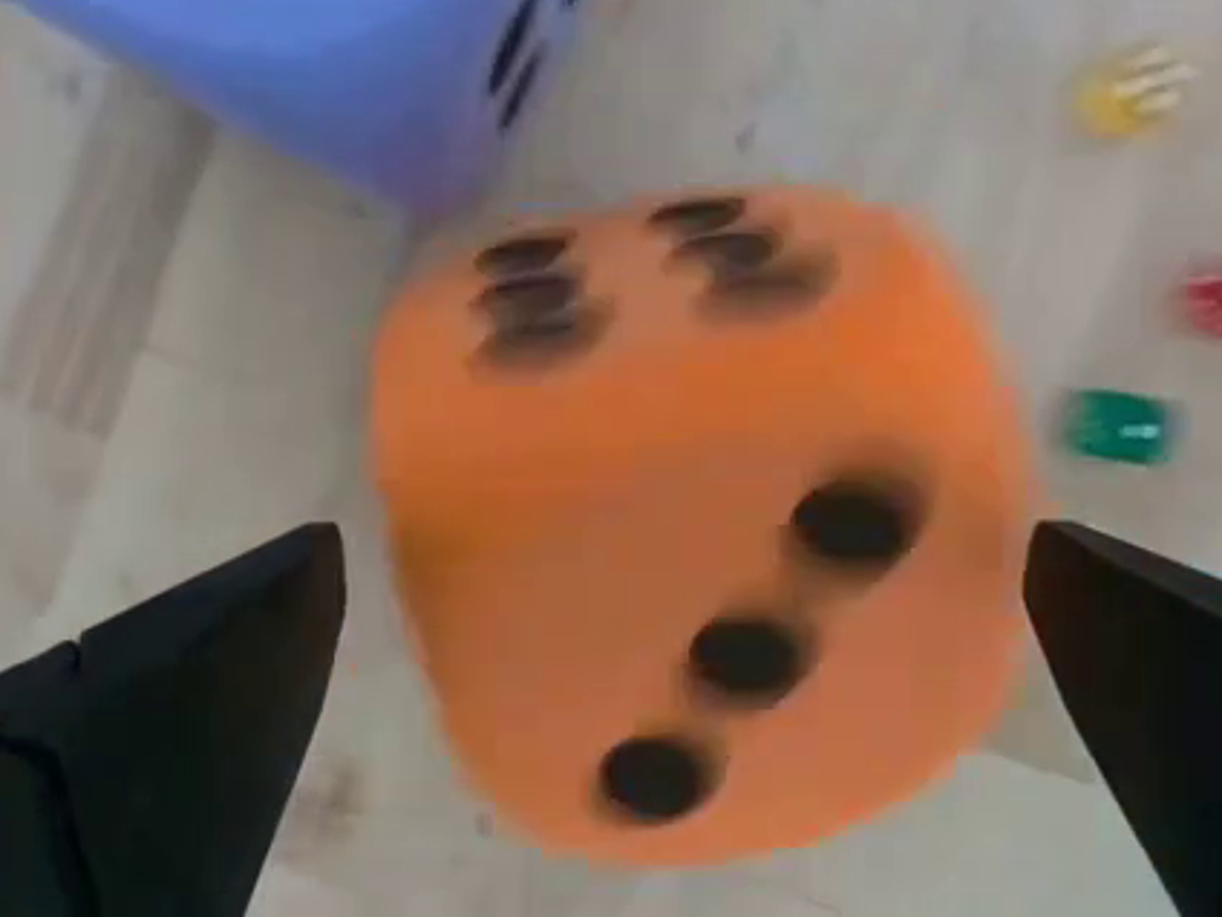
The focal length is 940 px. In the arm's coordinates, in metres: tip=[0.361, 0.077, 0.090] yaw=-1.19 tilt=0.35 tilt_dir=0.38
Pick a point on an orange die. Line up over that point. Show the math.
Orange die: at (701, 520)
Where the gripper would land: (685, 555)
Gap right in the picture ≈ 0.001 m
Gap up in the picture ≈ 0.004 m
Picture right, in the arm's axes = (cos(yaw), sin(yaw)) = (cos(-1.19), sin(-1.19)) = (0.372, -0.928)
Picture up, in the arm's axes = (-sin(yaw), cos(yaw)) = (0.928, 0.372)
Move = gap right × picture right + gap up × picture up = 0.001 × (0.372, -0.928) + 0.004 × (0.928, 0.372) = (0.004, 0.001) m
Goal = tip + move = (0.361, 0.077) + (0.004, 0.001) = (0.365, 0.078) m
Distance to move = √(0.004² + 0.001²) = 0.004 m
Lined up before moving (within 0.02 m)? 0.004 < 0.02, so yes
